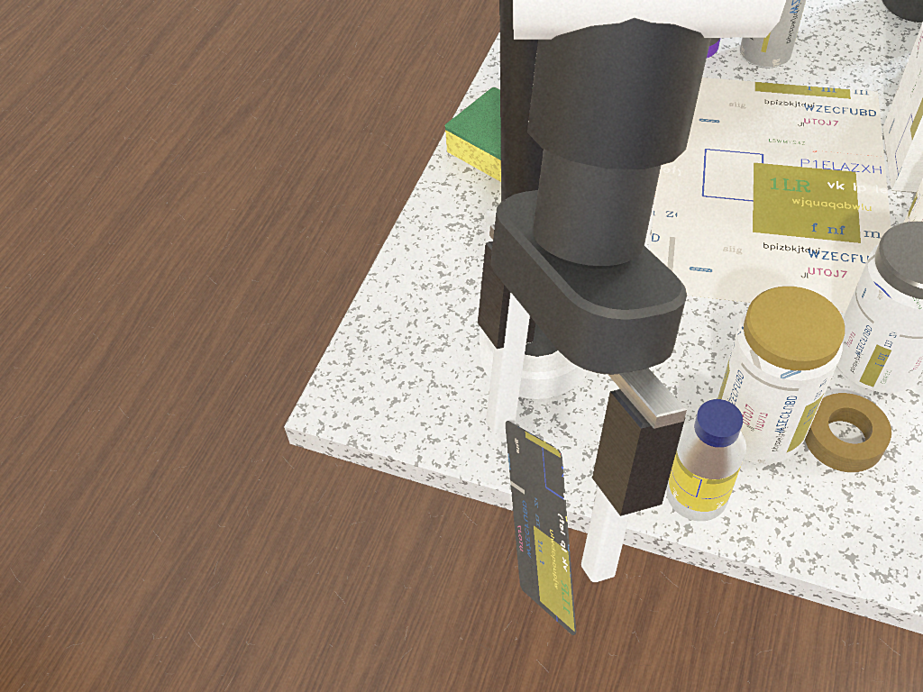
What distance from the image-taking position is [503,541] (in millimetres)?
1389

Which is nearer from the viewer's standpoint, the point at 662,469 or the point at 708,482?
the point at 662,469

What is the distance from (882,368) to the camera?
76.0 centimetres

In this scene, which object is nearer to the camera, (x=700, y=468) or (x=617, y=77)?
(x=617, y=77)

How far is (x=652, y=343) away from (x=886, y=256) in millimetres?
441

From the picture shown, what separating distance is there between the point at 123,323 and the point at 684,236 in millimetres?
1076

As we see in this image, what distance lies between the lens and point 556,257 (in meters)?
0.35

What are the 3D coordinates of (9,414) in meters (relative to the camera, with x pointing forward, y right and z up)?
(1.555, -0.705, -0.108)

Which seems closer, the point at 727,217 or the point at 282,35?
the point at 727,217

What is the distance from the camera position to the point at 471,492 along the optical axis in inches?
30.37

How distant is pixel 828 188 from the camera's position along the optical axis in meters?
0.93

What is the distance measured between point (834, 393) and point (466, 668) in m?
0.69

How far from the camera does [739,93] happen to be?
1013 millimetres

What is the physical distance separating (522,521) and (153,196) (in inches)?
60.52

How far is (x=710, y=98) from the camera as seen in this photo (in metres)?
1.01

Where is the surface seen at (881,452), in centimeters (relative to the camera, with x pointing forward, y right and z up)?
(73.5, 30.9, -7.9)

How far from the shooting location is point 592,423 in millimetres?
784

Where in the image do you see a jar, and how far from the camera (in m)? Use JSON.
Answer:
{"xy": [781, 368], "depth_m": 0.662}
